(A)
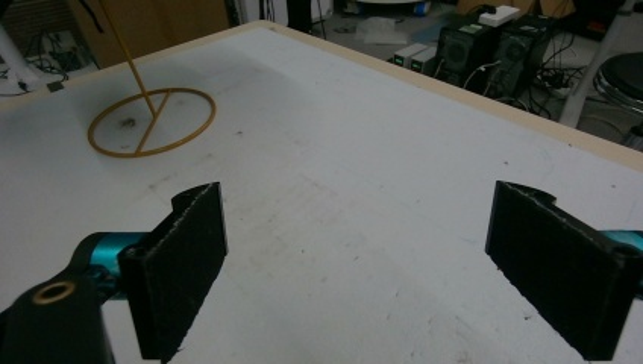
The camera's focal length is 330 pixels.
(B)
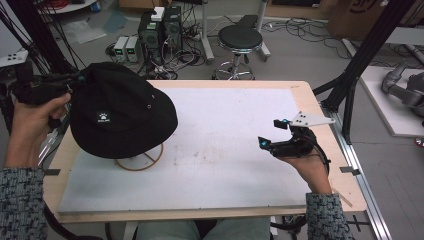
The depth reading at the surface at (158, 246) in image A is 64 mm.
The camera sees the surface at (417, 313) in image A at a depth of 234 mm.
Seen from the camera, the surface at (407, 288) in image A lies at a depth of 247 mm.
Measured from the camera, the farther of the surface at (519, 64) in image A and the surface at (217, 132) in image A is the surface at (519, 64) in image A.
